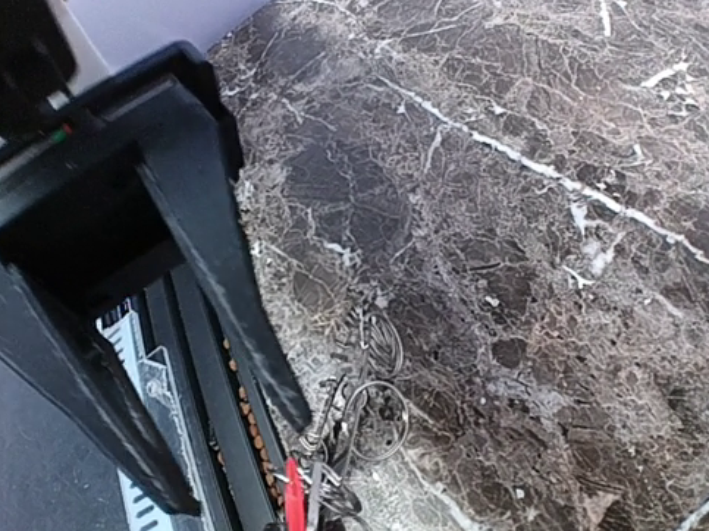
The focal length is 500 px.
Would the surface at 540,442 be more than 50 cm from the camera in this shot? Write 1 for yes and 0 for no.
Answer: 0
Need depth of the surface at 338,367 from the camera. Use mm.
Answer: 271 mm, roughly.
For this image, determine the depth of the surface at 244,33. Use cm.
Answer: It's about 52.0 cm away.
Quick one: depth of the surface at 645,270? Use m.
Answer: About 0.219 m.
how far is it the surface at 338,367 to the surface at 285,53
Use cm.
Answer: 32.3 cm
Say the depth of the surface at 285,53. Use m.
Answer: The camera is 0.453 m from the surface at 285,53.
